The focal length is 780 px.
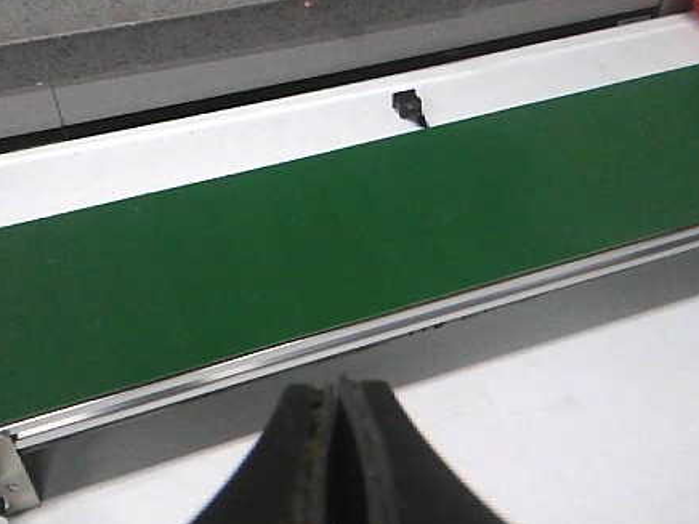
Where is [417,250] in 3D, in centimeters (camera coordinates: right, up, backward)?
(4.0, 0.7, -46.3)

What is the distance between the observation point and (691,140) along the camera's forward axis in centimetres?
53.5

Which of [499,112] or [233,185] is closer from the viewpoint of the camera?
[233,185]

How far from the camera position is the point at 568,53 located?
2.468ft

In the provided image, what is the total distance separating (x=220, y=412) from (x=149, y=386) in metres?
0.077

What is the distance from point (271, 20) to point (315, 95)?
84 millimetres

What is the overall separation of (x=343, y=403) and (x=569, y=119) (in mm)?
482

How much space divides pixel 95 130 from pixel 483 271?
38.3cm

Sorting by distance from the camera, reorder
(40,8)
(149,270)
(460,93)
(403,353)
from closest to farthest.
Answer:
1. (149,270)
2. (403,353)
3. (40,8)
4. (460,93)

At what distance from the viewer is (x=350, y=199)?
0.495 metres

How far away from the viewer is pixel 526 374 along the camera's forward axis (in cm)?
48.4

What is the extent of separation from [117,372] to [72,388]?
0.89 inches

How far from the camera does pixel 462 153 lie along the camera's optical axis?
1.728ft

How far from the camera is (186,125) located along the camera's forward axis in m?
0.671

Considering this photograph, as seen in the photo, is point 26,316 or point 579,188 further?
point 579,188

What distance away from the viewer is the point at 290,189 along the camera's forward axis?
0.502 meters

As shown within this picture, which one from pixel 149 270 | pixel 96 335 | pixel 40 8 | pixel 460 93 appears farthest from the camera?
pixel 460 93

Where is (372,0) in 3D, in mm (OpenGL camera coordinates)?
(19, 220, -662)

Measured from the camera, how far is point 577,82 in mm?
716

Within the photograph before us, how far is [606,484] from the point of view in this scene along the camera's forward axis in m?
0.432

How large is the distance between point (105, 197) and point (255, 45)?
7.06 inches

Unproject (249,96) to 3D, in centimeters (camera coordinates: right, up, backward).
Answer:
(-8.9, 14.7, -69.8)
